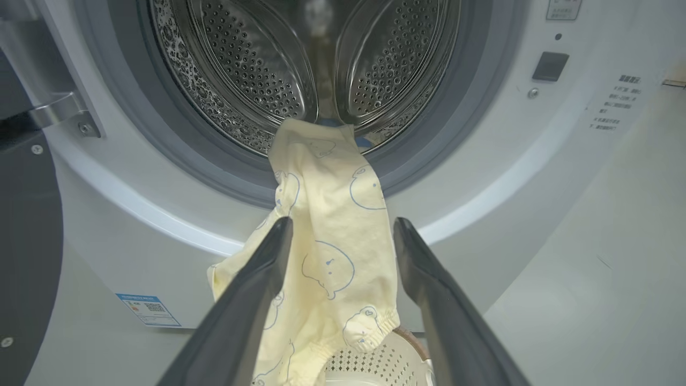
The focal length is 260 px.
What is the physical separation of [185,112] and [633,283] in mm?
973

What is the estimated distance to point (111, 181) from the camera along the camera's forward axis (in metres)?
0.261

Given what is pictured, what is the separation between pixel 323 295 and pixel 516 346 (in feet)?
1.353

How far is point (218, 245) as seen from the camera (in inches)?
12.46

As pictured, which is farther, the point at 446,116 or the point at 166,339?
the point at 166,339

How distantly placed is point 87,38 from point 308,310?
1.075 ft

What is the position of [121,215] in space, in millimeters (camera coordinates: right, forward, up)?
(-235, 276, -31)

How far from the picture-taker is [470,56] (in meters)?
0.204

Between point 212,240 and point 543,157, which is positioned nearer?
point 543,157

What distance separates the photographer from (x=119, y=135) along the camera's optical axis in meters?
0.236

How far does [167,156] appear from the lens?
0.818ft

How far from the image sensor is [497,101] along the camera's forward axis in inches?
8.66

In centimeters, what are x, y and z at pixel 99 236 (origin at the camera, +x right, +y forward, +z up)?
(-28.3, 29.9, -5.9)

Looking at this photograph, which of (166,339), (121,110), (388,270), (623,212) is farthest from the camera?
(623,212)

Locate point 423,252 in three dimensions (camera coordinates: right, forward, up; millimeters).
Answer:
(26, 85, -21)

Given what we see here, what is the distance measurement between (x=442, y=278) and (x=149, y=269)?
15.40 inches

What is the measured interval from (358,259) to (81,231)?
32.0 cm

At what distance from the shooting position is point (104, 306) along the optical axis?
497 millimetres

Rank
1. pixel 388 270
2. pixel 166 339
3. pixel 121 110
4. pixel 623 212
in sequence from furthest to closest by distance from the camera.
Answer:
1. pixel 623 212
2. pixel 166 339
3. pixel 388 270
4. pixel 121 110

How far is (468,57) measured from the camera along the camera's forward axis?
0.676ft

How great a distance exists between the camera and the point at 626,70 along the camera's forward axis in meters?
0.186

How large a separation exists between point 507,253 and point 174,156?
38.2 centimetres

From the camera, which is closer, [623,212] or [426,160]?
[426,160]
